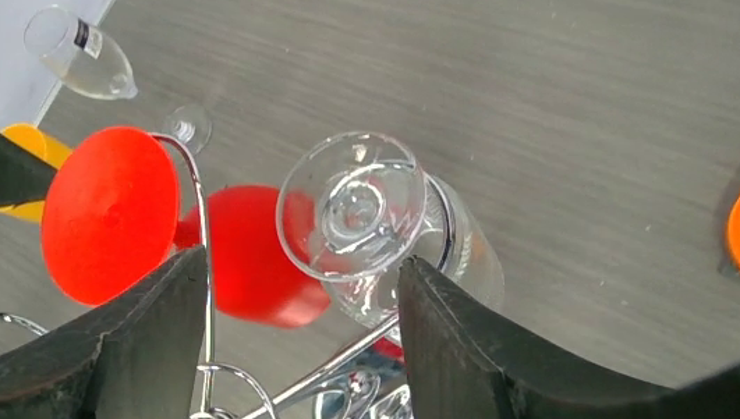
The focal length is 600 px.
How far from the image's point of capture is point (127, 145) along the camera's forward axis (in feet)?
0.783

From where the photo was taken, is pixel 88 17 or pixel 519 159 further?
pixel 88 17

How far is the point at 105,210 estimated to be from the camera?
9.31 inches

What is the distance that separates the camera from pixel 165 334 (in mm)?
103

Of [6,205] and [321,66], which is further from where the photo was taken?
[321,66]

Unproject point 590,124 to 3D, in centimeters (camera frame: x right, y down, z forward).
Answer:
(19.1, -7.5, 54.7)

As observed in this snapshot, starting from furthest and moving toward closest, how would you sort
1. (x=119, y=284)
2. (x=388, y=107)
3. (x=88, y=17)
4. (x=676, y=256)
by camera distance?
(x=88, y=17) → (x=388, y=107) → (x=676, y=256) → (x=119, y=284)

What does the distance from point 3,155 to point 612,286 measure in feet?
1.467

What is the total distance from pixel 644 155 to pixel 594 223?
7.2cm

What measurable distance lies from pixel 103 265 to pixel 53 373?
17.5 centimetres

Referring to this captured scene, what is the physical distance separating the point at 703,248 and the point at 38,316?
660 millimetres

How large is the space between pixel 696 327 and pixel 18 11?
0.815 meters

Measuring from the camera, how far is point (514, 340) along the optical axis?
9.4 cm

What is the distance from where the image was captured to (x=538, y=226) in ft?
1.751

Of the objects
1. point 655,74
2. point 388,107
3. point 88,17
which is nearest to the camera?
point 655,74

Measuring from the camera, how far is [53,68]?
0.482 metres

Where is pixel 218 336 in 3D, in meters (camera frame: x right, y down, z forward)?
(-0.151, 0.125, 0.585)

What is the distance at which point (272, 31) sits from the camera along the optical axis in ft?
2.205

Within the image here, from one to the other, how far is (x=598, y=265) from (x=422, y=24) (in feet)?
0.956

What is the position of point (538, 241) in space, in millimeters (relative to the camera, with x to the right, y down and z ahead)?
(141, 27, 530)

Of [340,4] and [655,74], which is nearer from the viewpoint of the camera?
[655,74]

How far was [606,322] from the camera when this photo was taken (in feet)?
1.638

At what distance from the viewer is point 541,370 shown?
0.260ft
